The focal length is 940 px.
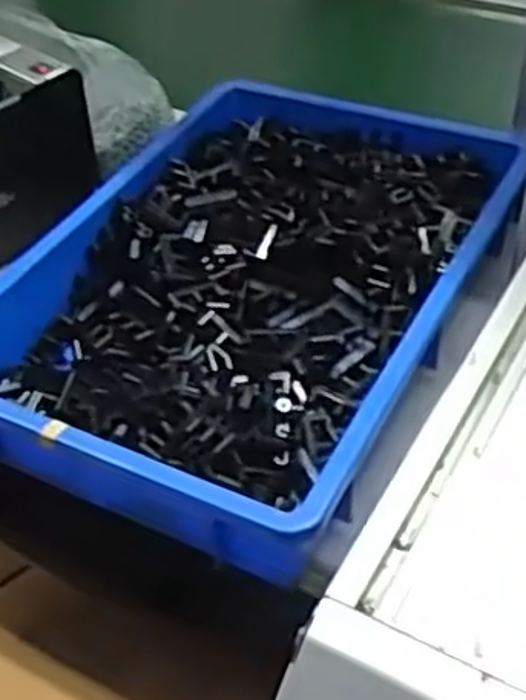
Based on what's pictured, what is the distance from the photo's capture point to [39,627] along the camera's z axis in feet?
2.168

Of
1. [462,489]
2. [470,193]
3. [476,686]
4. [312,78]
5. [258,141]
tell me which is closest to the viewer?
[476,686]

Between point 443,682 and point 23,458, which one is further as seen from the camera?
point 23,458

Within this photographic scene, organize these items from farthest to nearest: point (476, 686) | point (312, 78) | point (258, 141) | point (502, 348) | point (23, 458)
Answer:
point (312, 78), point (258, 141), point (23, 458), point (502, 348), point (476, 686)

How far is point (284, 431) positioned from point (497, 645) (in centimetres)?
24.3

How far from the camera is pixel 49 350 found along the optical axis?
0.684 metres

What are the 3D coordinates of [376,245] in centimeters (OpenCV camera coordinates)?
(8.5, -7.9, 71.2)

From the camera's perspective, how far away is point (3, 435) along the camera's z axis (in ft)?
1.980

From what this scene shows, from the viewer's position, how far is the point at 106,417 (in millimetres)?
623

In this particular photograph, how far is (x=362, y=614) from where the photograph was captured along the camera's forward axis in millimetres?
374

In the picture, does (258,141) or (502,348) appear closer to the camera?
(502,348)

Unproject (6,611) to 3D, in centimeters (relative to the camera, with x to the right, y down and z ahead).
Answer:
(-18.4, 18.8, 66.6)

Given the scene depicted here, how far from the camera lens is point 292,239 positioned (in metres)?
0.727

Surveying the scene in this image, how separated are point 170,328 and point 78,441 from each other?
0.160 metres

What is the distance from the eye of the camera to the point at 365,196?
0.749m

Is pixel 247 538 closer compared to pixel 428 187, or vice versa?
pixel 247 538

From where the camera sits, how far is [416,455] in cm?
43.4

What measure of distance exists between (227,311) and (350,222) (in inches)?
4.86

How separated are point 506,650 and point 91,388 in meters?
0.374

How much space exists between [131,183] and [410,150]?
23.3 centimetres

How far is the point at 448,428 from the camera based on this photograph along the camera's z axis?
1.459ft

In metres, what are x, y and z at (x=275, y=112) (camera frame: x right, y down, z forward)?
(0.010, -0.215, 0.842)

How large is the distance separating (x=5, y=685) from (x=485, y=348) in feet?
1.177
